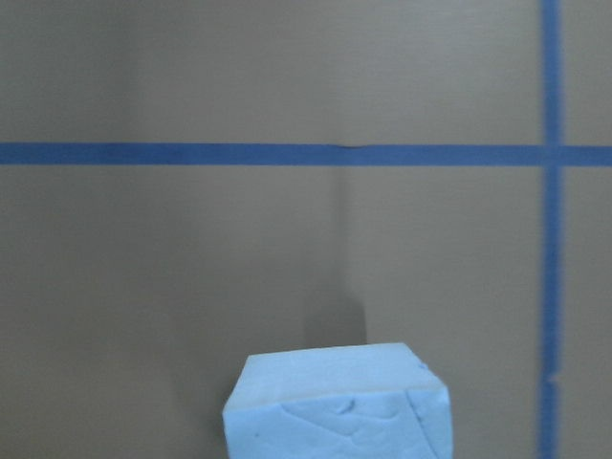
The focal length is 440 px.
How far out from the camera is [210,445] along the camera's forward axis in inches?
7.66

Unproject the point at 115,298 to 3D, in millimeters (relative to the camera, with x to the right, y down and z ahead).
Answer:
(-84, 30, 195)

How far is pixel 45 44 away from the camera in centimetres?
19.6

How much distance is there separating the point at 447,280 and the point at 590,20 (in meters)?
0.140

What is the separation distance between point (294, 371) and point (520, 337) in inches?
4.36

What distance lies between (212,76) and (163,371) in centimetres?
13.2

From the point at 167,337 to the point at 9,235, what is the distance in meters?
0.083

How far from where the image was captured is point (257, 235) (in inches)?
7.78

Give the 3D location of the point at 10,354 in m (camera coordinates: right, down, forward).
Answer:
(-0.129, 0.054, 0.193)

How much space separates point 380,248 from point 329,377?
0.069m

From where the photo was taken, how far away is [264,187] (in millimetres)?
198

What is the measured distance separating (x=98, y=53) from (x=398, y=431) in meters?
0.195

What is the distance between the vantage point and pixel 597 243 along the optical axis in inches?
8.06

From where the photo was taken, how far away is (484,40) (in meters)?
0.205

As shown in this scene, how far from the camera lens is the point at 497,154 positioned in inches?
8.01

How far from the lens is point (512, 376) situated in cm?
20.1

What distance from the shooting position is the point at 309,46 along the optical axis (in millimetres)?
201

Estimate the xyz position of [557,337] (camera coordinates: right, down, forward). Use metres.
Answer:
(0.115, 0.048, 0.203)
